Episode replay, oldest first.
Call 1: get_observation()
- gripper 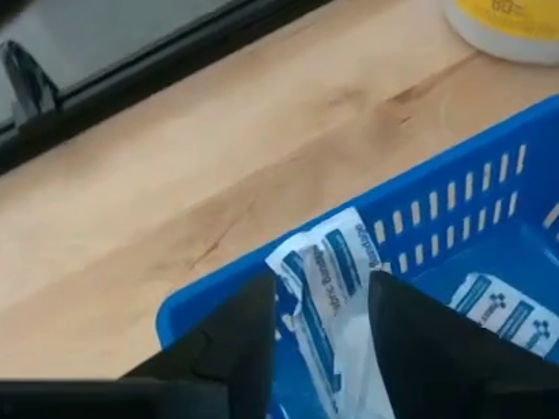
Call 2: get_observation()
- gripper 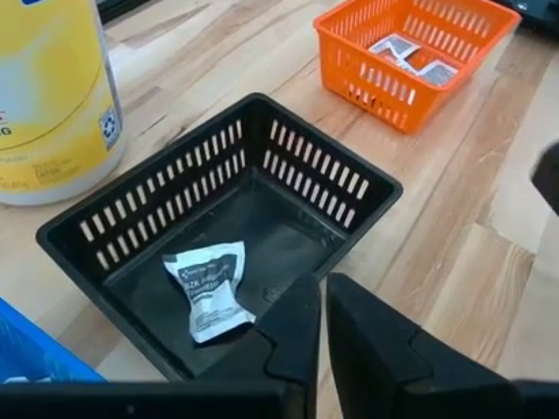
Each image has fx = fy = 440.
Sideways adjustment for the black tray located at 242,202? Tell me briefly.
1.5 inches to the left, approximately.

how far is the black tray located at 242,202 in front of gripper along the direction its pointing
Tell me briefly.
Something like 7.3 inches.

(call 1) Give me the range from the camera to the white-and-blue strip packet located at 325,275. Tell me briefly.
Looks like 5.5 inches.

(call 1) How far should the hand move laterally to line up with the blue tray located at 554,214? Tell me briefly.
Best guess: 3.6 inches to the right.

